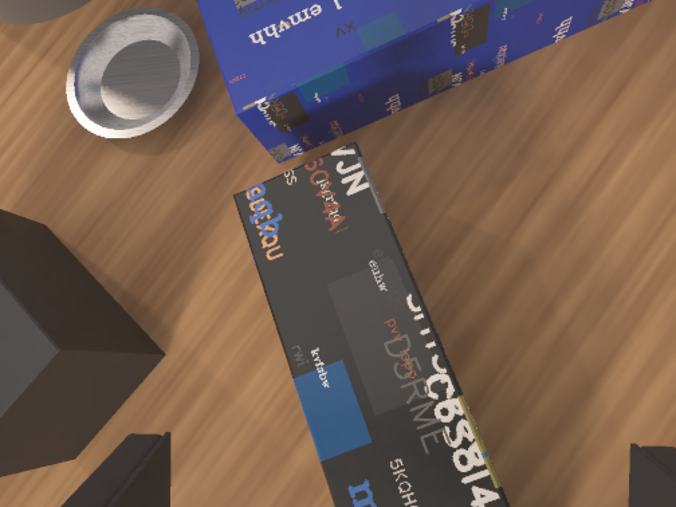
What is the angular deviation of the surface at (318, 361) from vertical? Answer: 90°
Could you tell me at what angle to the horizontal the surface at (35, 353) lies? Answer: 0°
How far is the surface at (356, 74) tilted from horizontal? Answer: 90°
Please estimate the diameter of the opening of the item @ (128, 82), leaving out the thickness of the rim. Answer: 49 millimeters
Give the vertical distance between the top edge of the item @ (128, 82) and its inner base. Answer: 6 millimeters
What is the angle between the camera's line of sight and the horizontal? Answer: 74°
